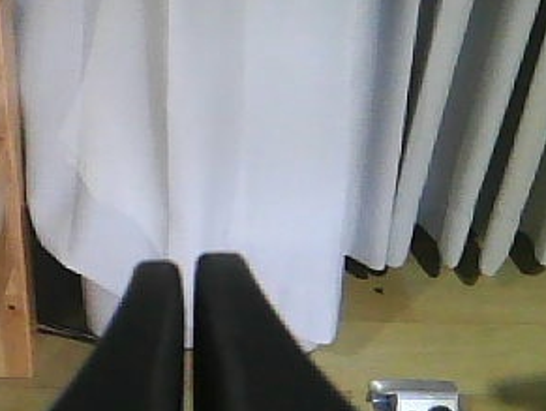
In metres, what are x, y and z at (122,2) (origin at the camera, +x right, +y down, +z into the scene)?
(-0.171, -0.231, 1.039)

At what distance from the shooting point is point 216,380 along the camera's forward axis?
0.314 ft

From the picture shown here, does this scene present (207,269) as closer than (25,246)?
Yes

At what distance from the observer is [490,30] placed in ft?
4.191

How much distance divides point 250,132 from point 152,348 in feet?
3.448

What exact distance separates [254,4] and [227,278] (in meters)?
0.971

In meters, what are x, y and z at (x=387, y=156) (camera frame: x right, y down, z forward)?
(0.162, -0.070, 1.349)

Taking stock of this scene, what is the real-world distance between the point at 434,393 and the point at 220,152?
45.6cm

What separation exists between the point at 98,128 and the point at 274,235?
10.77 inches

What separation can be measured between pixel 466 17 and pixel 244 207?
38.1cm

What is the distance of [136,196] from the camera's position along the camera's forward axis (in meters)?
1.143

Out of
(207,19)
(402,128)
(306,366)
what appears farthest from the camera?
(402,128)

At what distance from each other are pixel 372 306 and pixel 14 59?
72.0 cm

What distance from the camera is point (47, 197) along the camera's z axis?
44.67 inches

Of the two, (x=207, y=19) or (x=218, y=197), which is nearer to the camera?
(x=207, y=19)

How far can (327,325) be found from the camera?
132.1cm

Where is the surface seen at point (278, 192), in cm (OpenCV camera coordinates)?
(0.7, -1.7, 118.9)

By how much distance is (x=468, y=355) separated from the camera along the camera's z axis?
4.687 ft

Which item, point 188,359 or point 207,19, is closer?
point 188,359

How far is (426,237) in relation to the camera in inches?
62.76

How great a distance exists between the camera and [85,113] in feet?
3.617

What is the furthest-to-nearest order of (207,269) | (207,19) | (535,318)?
(535,318), (207,19), (207,269)

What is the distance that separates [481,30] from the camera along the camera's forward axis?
128.2 centimetres
